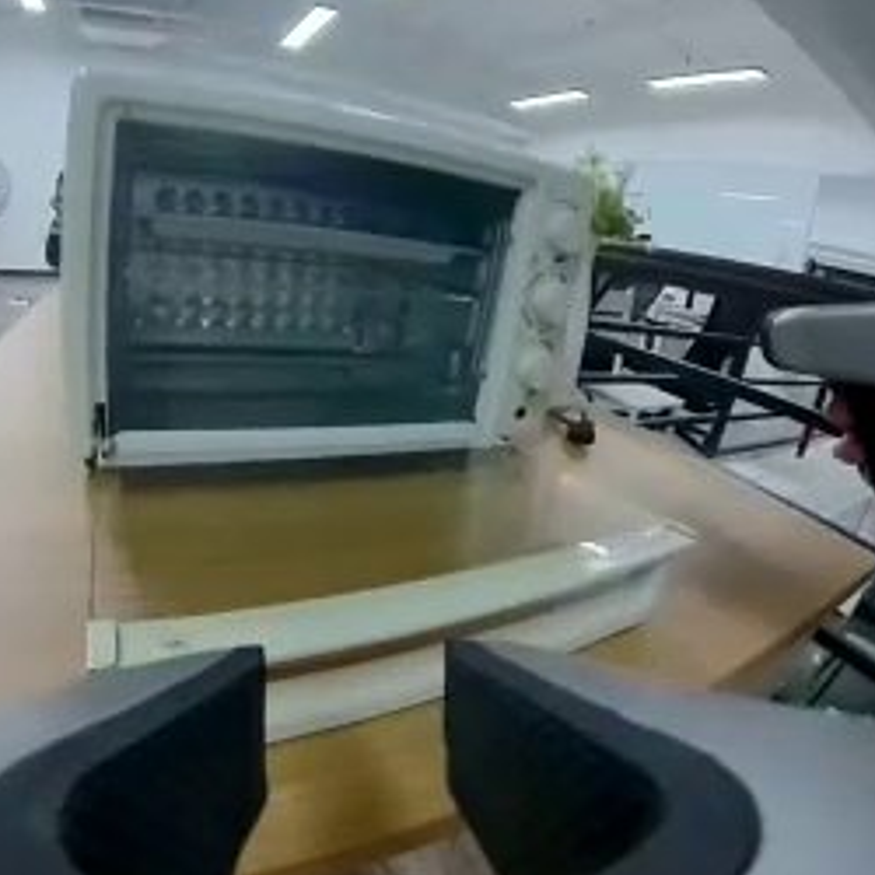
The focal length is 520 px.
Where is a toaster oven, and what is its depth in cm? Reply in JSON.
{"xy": [320, 285], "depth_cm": 40.1}
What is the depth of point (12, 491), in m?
0.319
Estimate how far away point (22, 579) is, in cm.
24.6
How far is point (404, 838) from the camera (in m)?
0.159
